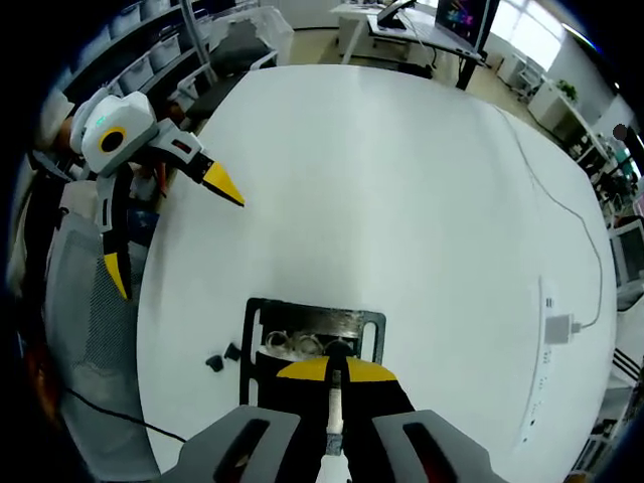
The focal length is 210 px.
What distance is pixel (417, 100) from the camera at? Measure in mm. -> 300
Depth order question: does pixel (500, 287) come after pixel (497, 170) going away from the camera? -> no
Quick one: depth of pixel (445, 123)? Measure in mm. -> 283
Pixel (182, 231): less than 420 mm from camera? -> yes
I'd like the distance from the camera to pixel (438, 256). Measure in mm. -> 217
